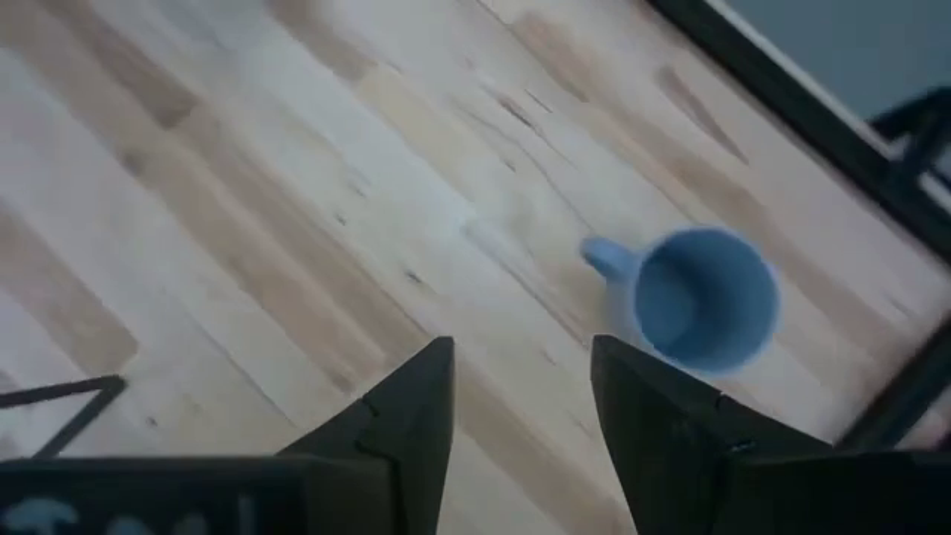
How far does the arm still need to advance before the fingertips are even with the mug seen at 691,287? 24.4 cm.
Which way, and how far, should the hand shift sideways to be centered on the mug seen at 691,287? 15.3 cm to the right.
